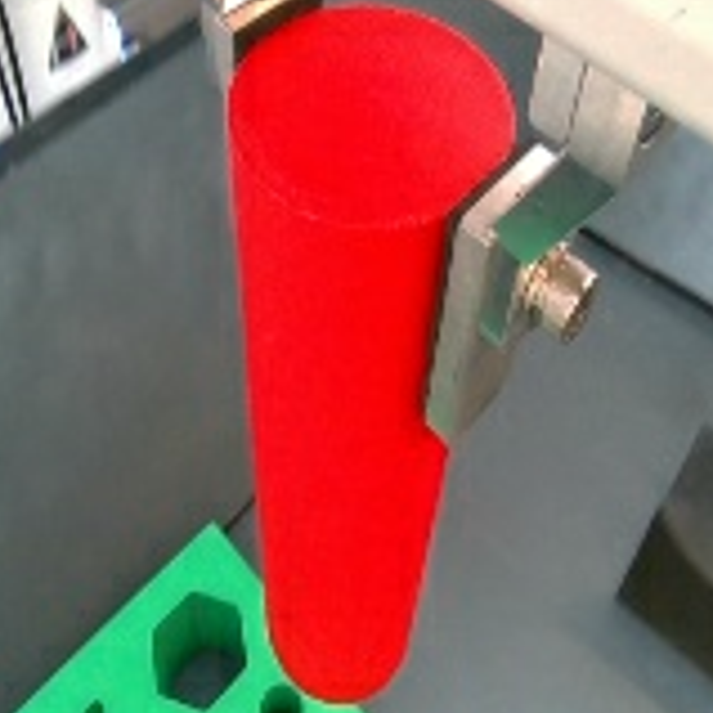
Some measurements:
How far back from the lens is the point at [365, 432], in m? Round it. Tell me briefly. It's about 0.15 meters away.
Guess how far the point at [199, 643] is from the lens. (Unit: m) Round it. Tell me briefly. The depth is 0.41 meters.
I'm trying to tell which is farther from the camera, the point at [634, 437] or the point at [29, 517]. Tell me briefly. The point at [634, 437] is farther.
